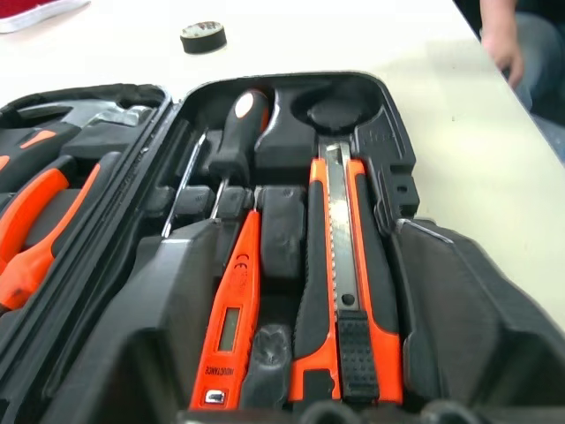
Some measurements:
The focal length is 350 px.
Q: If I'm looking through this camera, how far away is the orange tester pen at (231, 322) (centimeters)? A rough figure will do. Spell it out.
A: thirteen centimetres
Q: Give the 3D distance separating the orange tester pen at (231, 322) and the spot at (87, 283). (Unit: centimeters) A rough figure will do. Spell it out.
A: six centimetres
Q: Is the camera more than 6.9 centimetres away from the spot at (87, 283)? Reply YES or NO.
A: YES
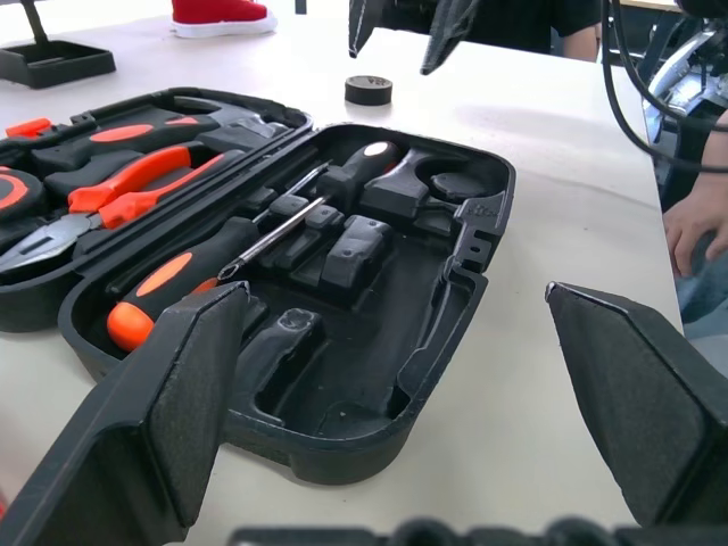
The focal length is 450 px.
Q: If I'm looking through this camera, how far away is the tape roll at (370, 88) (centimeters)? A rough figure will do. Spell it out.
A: forty-six centimetres
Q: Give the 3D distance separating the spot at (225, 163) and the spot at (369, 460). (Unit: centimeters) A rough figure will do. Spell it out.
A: twenty centimetres
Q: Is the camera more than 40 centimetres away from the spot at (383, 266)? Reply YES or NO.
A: NO
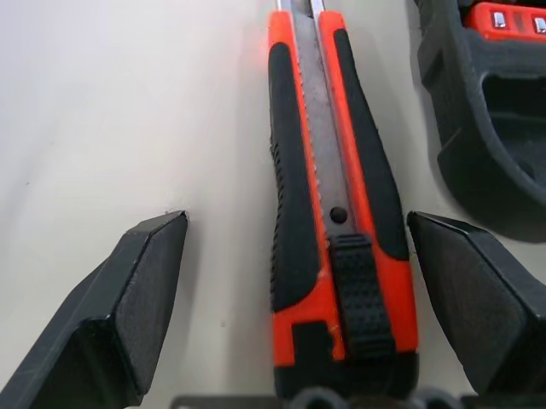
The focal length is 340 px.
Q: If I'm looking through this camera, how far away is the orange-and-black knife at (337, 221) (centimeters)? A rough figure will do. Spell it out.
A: nine centimetres
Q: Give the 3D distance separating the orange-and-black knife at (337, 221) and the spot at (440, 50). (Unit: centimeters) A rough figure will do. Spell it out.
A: seven centimetres
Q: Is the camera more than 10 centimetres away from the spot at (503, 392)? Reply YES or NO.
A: NO
